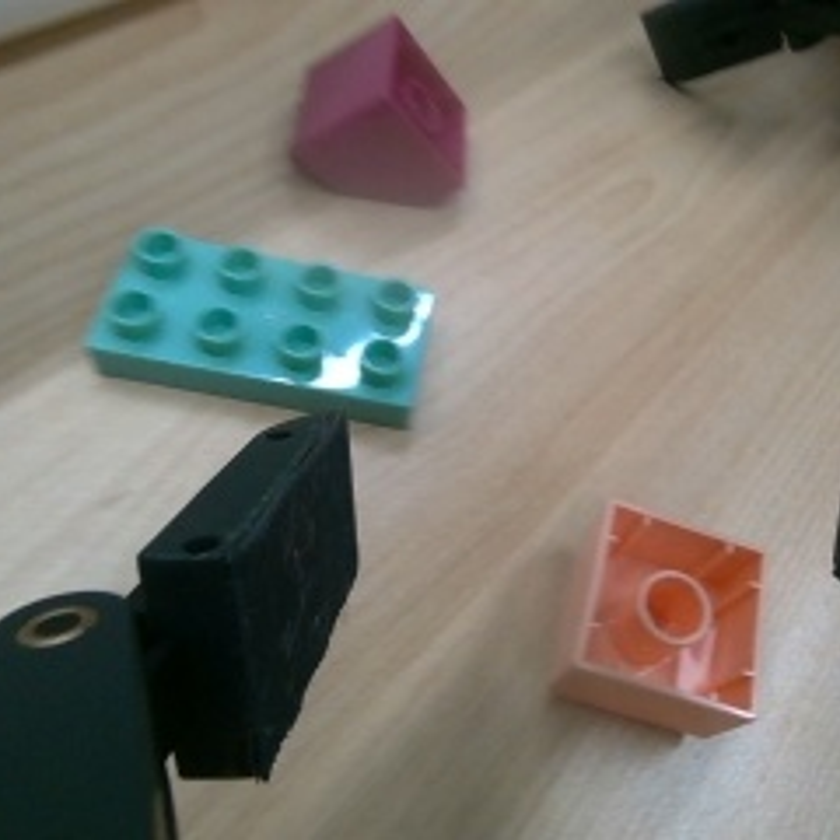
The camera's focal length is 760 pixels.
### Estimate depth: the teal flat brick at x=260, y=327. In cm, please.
Approximately 15.4 centimetres.

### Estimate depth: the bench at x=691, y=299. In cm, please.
Approximately 20.0 centimetres.

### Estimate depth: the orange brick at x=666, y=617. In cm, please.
Approximately 13.6 centimetres.

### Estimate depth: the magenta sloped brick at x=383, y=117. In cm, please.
Approximately 17.0 centimetres.

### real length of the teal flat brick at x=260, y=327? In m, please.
That's around 0.062 metres.

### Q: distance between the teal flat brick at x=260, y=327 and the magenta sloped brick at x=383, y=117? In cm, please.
Looks like 5.6 centimetres.

